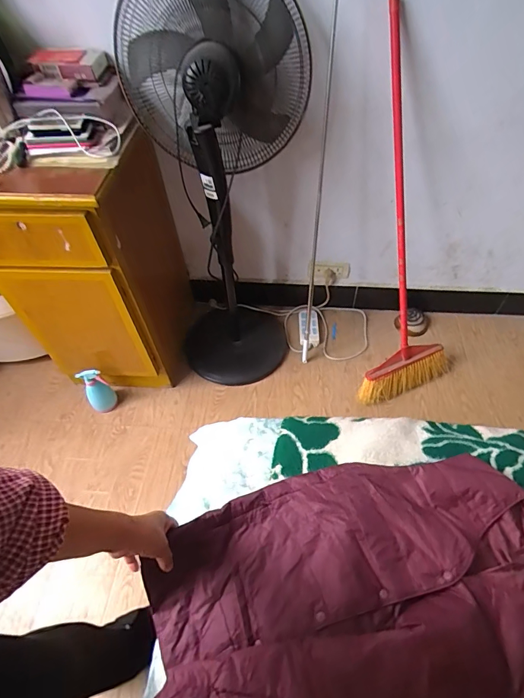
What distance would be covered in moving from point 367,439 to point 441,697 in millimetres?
391

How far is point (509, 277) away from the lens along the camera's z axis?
1.482m

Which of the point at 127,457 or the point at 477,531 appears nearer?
the point at 477,531

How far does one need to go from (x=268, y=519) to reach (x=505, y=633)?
365mm

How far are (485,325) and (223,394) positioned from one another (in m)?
1.122

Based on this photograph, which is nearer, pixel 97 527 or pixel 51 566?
pixel 97 527

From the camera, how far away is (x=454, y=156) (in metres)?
1.143

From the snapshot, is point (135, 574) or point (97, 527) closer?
point (97, 527)

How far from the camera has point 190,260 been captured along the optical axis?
1578mm

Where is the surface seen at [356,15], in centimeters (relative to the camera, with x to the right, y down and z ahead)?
(21.2, -73.6, 89.2)

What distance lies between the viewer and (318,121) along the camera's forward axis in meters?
1.067

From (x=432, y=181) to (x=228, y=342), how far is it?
88.4 cm

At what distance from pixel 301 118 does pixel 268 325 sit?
2.370 ft

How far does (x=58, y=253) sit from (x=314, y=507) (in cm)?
82.7

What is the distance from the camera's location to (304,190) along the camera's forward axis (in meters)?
1.287

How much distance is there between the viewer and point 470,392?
1377 mm

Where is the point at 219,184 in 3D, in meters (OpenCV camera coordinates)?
(-0.103, -0.419, 1.049)

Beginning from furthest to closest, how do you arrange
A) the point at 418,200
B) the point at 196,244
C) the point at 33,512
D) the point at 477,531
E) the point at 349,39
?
the point at 196,244 → the point at 418,200 → the point at 349,39 → the point at 477,531 → the point at 33,512

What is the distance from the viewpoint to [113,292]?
1093mm

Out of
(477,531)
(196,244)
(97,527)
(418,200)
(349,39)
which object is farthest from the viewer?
(196,244)

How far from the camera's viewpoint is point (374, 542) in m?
0.581

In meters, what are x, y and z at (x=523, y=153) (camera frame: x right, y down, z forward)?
(0.771, -0.574, 1.128)

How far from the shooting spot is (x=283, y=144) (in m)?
1.089
